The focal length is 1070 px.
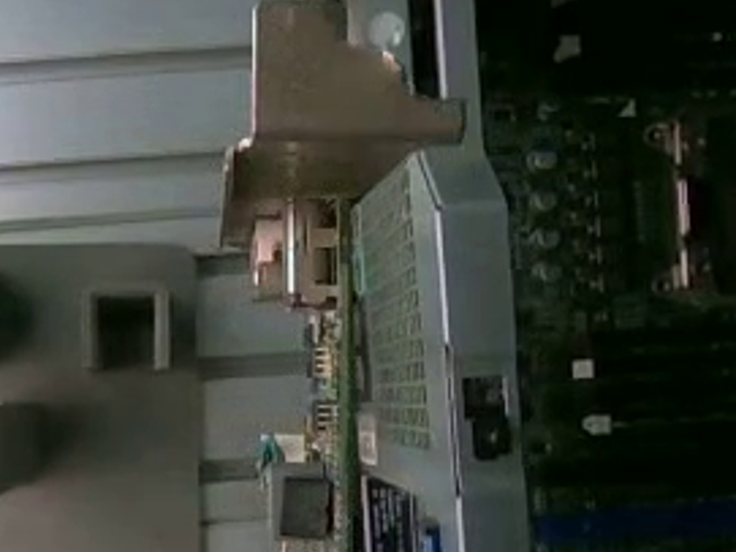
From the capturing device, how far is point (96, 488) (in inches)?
15.53

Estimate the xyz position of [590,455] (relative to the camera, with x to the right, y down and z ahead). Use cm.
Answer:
(8.3, 6.8, 40.7)

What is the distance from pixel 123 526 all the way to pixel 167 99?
6.51 inches

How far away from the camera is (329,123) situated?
0.418 ft

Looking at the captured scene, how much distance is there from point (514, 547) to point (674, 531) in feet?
0.594

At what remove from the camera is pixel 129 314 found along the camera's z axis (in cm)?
38.1

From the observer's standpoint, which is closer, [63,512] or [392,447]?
[392,447]

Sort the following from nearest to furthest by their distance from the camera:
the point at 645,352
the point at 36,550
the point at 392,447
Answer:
1. the point at 392,447
2. the point at 36,550
3. the point at 645,352

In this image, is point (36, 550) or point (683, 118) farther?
point (683, 118)

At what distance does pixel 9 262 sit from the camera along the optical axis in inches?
15.74

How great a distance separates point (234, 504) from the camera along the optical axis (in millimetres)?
407

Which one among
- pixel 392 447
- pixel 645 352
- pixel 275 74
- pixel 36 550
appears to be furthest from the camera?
pixel 645 352

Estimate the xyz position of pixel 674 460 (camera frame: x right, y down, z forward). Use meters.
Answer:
(0.114, 0.070, 0.412)

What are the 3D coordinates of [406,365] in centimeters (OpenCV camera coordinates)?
(1.0, 2.5, 30.3)

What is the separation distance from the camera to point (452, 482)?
253 mm

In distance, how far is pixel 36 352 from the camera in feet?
1.304

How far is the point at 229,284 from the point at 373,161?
0.285 meters

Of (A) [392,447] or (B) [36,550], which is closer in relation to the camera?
(A) [392,447]

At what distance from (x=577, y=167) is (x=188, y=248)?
14.8cm

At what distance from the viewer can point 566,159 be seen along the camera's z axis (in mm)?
419

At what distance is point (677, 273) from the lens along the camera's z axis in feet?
1.376

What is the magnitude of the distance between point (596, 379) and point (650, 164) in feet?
0.271

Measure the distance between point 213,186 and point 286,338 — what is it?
0.065 metres
